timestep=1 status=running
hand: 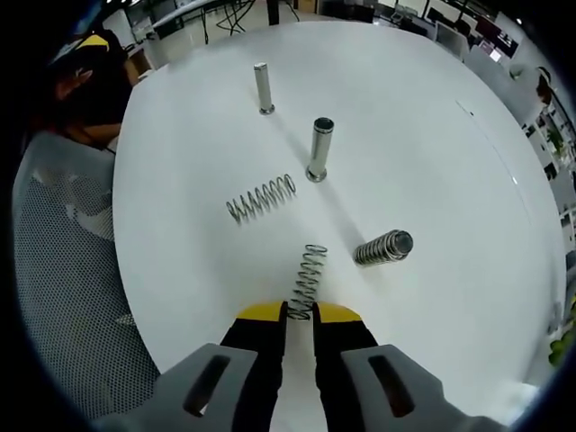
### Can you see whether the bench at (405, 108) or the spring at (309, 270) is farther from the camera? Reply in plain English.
The bench, I'd say.

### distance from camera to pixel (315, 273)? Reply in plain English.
Pixel (315, 273) sits about 13.0 cm away.

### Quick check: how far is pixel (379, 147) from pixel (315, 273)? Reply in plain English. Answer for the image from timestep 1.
About 13.2 cm.

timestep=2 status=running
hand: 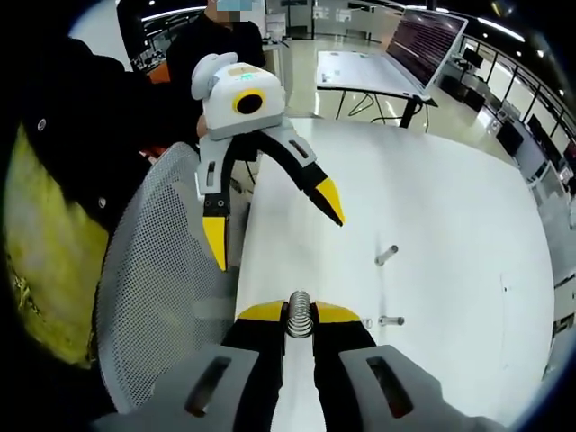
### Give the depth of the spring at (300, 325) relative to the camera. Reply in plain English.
9.4 cm, roughly.

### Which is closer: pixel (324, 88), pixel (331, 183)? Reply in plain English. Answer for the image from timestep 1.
The closer one is pixel (331, 183).

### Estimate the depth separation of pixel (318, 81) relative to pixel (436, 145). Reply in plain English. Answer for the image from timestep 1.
2.9 cm, approximately.

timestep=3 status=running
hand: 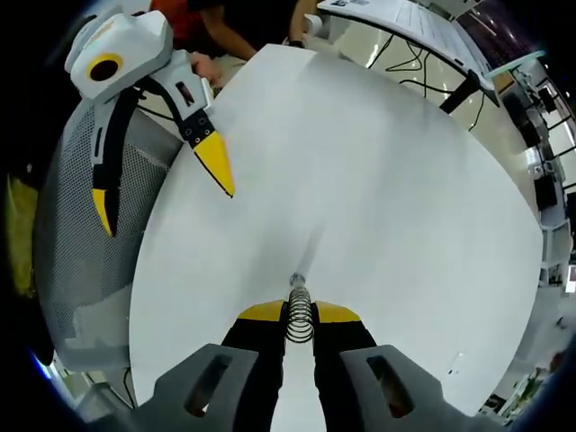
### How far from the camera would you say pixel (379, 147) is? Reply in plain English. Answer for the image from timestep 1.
It's 16.3 cm away.

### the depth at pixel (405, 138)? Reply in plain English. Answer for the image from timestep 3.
I'd estimate 23.7 cm.

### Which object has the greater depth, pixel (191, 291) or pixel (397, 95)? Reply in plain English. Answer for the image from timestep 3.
Probably pixel (397, 95).

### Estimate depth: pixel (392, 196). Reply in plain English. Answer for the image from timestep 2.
It's roughly 33.5 cm from the lens.

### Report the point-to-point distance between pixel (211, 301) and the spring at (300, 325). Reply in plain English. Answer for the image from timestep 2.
That's roughly 22.1 cm.

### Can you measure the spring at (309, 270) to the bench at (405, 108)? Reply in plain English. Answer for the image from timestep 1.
approx 23.0 cm

